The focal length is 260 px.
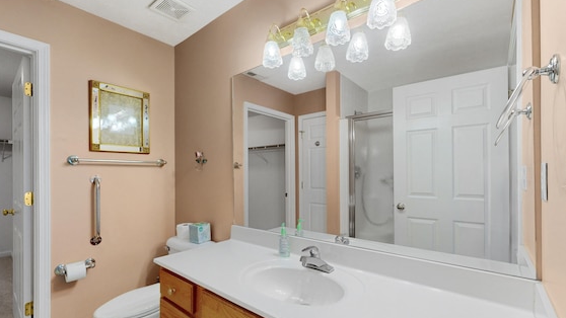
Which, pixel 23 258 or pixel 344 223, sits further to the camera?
pixel 23 258

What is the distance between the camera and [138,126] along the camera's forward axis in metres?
2.07

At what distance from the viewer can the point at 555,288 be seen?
60cm

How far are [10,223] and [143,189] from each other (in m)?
3.25

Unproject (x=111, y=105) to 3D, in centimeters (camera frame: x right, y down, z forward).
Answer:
(-127, -39, 193)

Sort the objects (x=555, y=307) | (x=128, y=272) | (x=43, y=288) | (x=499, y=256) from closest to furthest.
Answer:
(x=555, y=307) < (x=499, y=256) < (x=43, y=288) < (x=128, y=272)

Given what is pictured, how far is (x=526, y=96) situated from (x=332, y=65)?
2.54 feet

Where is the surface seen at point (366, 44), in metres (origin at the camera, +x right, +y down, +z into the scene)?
(0.38, -0.52, 1.21)

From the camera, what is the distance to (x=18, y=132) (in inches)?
73.2

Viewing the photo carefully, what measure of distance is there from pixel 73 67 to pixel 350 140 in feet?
6.21

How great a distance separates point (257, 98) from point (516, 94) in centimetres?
133

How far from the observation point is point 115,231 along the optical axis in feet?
6.29

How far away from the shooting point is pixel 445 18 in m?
1.03

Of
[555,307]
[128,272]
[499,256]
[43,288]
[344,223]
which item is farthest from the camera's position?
[128,272]

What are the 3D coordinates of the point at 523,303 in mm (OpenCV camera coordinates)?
(729, 439, 782)

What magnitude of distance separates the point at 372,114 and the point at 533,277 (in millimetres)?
756

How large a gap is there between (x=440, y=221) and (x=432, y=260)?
0.15m

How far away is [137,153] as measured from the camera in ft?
6.76

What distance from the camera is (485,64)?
36.9 inches

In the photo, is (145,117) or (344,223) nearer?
(344,223)

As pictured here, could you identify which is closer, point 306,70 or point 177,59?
point 306,70

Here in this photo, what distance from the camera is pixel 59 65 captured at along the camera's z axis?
1719mm

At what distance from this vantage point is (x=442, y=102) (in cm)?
101
